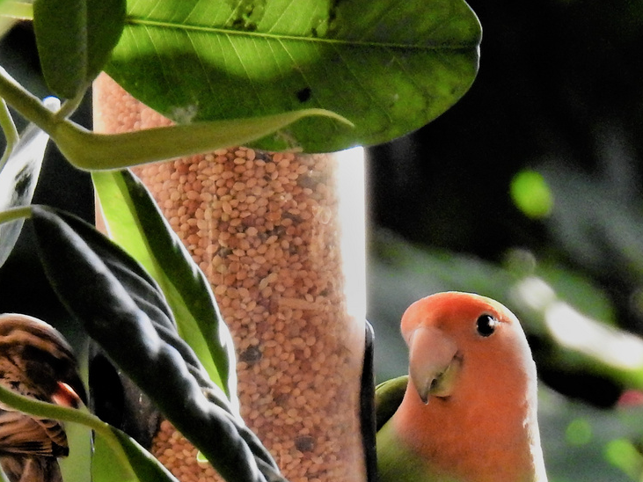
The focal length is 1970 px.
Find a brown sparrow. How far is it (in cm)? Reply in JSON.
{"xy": [12, 444], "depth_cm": 66.1}
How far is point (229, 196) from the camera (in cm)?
72.7
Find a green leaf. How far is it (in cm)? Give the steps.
Location: (293, 34)
Opposite edges: (127, 14), (475, 57)
Apparent span = √((475 − 127)² + (57 − 14)²) = 351 px
True span ≈ 9.8 cm
Depth = focal length × true span ÷ apparent span = 1970 × 9.8 ÷ 351 = 55.0 cm
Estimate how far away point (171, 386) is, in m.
0.466
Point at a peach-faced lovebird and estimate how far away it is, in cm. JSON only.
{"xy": [455, 475], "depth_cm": 77.1}
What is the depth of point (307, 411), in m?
0.742
